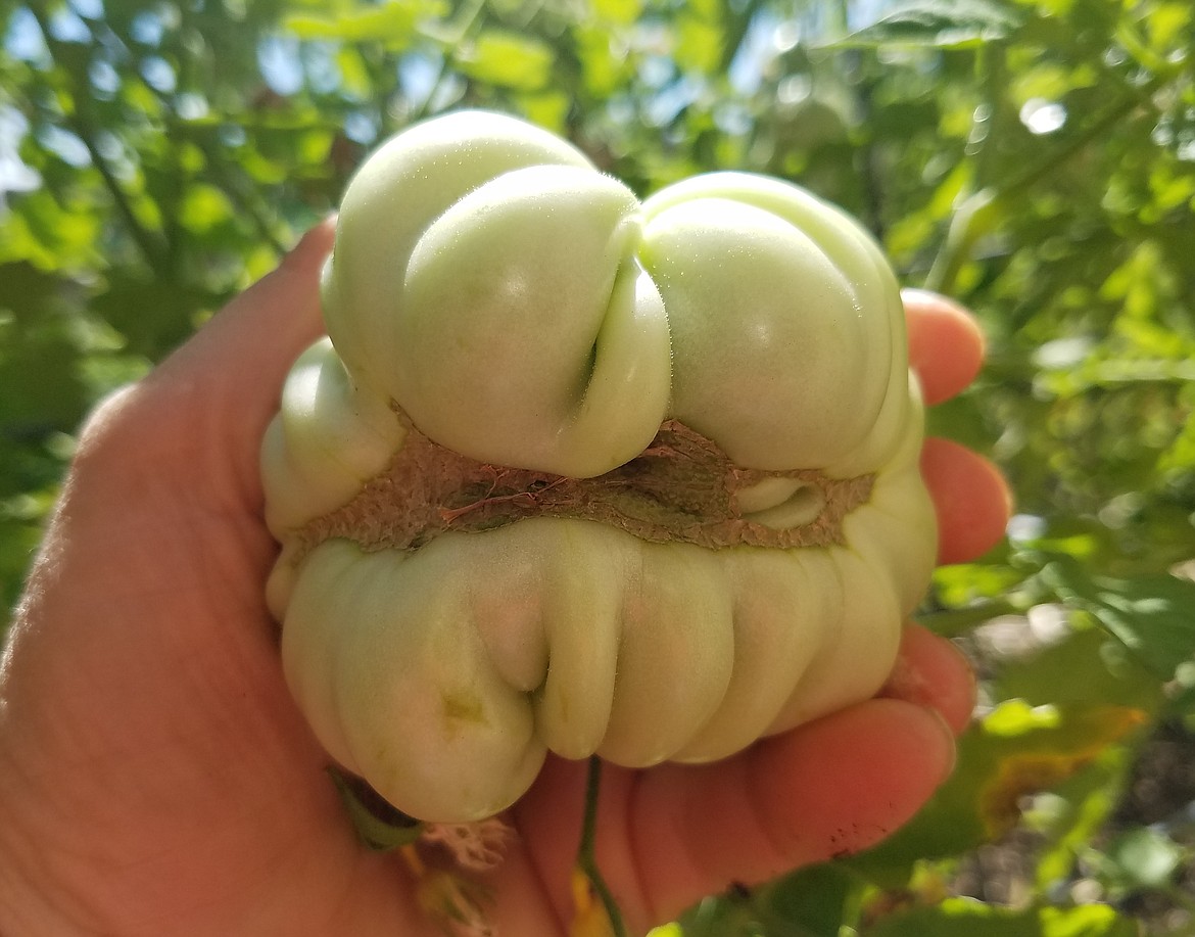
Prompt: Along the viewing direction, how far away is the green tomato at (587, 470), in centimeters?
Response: 21.4

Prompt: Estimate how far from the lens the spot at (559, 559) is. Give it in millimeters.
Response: 216

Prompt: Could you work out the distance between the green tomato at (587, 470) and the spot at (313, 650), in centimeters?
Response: 5.4

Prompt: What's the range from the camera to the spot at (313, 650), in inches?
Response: 9.0

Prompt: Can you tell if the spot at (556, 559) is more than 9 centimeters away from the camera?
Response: yes

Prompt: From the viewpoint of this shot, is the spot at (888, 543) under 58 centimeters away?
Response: yes

